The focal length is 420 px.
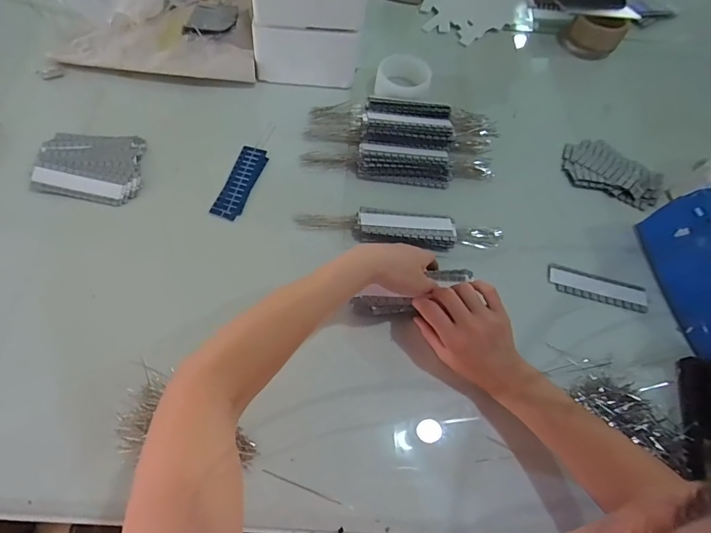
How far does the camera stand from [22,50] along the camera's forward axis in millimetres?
728

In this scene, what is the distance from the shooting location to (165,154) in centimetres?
62.4

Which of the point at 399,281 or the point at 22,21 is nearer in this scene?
the point at 399,281

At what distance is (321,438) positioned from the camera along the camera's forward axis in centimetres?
47.4

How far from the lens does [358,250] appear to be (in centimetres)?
41.3

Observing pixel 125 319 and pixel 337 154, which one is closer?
pixel 125 319

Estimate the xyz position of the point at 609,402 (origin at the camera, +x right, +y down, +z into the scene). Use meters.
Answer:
(0.296, 0.161, 0.533)

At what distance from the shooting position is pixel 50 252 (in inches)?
21.06

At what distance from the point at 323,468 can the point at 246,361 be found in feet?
0.640

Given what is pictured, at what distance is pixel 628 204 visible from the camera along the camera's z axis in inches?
27.71

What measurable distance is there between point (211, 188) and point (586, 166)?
23.33 inches

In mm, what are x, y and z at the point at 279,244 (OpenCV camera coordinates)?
(-109, -31, 585)

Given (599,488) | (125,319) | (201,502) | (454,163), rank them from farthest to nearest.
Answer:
(454,163), (125,319), (599,488), (201,502)

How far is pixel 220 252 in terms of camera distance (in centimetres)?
58.7

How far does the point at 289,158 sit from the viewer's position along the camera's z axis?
2.106ft

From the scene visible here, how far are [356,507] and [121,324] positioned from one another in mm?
385

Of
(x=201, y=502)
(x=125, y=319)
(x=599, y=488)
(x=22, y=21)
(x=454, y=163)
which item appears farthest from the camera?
(x=22, y=21)

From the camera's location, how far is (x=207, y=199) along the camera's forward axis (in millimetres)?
587

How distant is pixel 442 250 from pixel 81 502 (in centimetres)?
51.3

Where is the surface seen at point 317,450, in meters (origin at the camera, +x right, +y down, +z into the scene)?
(-0.044, 0.204, 0.465)

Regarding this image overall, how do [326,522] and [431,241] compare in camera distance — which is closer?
[326,522]

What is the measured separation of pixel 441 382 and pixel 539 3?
0.809m

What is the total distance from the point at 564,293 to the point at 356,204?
12.24 inches
